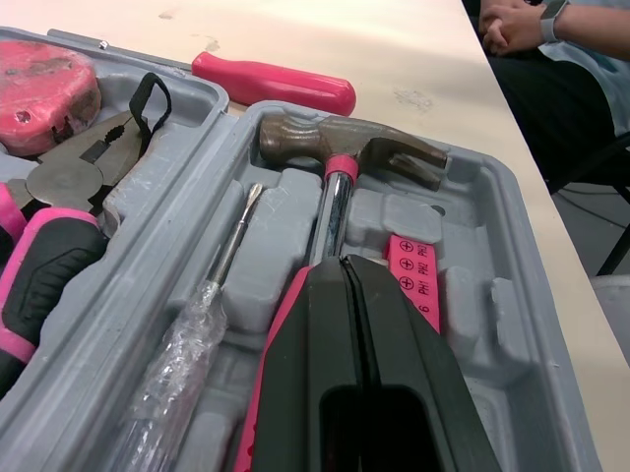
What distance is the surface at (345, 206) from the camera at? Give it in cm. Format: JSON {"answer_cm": 14}
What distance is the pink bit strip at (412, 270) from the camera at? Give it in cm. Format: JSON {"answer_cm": 13}
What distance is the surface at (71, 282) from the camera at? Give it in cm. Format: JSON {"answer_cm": 10}
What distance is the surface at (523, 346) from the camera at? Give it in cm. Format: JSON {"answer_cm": 11}
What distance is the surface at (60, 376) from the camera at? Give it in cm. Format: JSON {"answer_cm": 9}
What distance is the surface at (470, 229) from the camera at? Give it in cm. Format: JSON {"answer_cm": 16}
